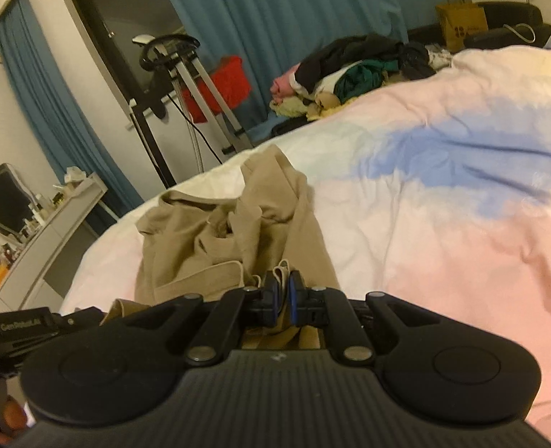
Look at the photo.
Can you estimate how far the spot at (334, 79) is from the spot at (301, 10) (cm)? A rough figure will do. 56 centimeters
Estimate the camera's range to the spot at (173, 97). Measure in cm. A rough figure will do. 148 centimeters
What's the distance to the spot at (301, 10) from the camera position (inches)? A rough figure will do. 41 inches
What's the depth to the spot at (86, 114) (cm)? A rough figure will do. 151 centimeters
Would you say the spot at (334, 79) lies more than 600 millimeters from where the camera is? yes
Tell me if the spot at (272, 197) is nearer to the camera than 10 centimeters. no
